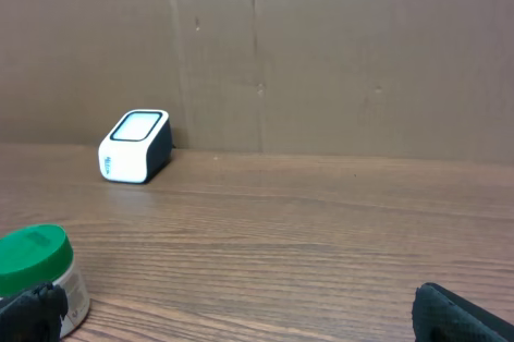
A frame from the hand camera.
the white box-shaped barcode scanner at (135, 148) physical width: 12cm
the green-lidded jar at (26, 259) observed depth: 28cm
